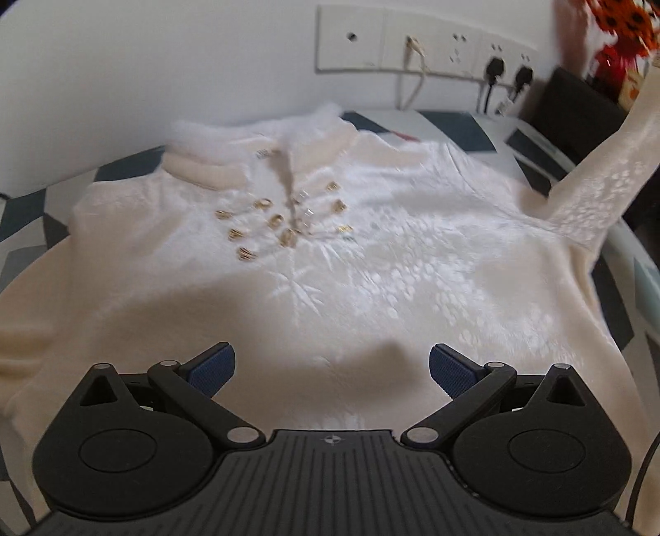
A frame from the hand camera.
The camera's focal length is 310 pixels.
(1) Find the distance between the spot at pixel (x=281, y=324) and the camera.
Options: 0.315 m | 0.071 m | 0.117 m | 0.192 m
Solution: 0.192 m
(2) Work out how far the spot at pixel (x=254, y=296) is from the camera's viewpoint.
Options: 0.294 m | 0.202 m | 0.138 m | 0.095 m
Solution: 0.202 m
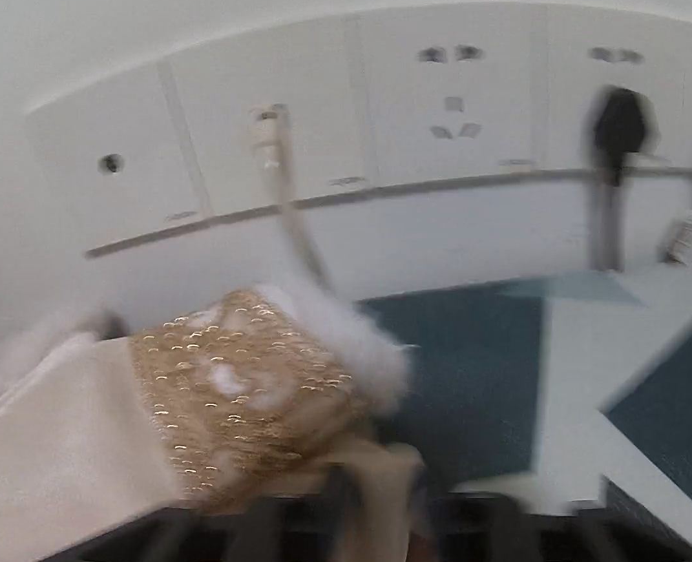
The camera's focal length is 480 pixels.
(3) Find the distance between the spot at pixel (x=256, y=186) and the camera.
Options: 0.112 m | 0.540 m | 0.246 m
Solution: 0.246 m
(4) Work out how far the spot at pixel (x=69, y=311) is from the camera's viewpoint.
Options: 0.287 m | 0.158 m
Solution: 0.287 m
